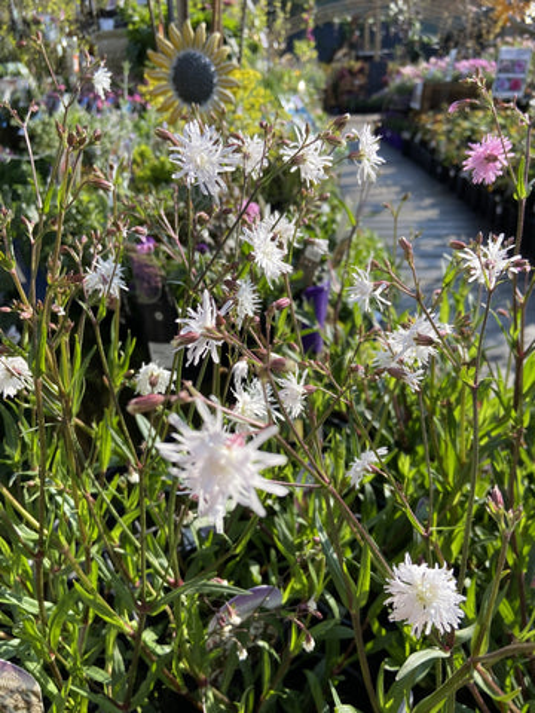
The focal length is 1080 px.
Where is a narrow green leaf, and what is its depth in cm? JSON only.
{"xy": [364, 577], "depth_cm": 61.1}
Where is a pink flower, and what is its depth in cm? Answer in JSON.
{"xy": [488, 159], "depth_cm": 66.0}
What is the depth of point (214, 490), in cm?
42.0
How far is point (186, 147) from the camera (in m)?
0.56
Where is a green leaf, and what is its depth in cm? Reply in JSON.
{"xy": [332, 560], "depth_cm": 62.1}
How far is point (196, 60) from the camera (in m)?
0.82
